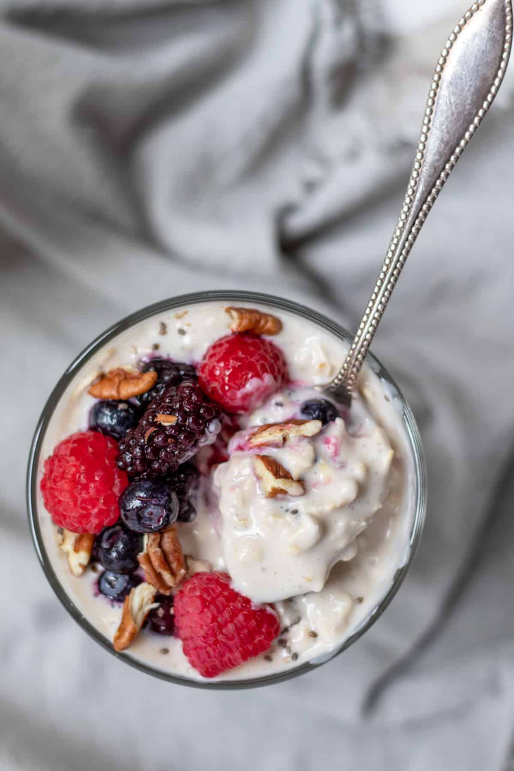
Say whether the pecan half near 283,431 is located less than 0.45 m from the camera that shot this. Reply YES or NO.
YES
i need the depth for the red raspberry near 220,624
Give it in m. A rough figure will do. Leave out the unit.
0.24
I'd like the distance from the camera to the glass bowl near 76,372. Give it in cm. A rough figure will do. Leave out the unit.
26
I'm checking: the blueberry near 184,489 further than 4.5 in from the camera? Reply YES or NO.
YES
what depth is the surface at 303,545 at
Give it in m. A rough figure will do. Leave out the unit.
0.24
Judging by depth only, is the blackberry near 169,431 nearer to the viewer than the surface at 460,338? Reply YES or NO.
YES
